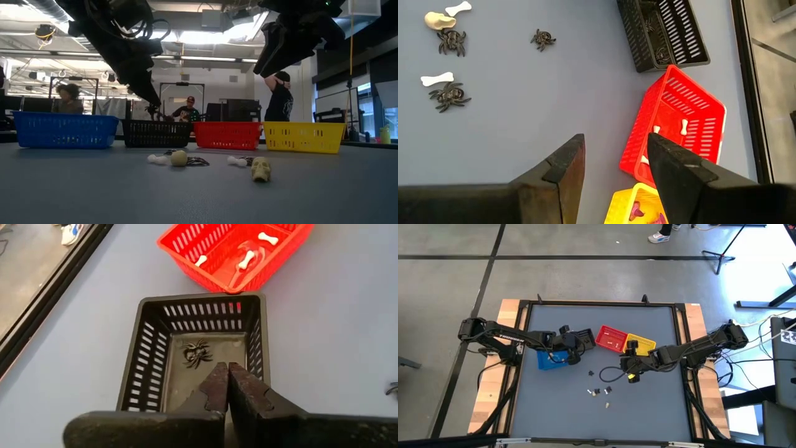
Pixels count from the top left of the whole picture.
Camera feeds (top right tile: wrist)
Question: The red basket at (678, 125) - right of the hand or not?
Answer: Yes

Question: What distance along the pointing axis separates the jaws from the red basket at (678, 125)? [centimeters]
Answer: 19.2 centimeters

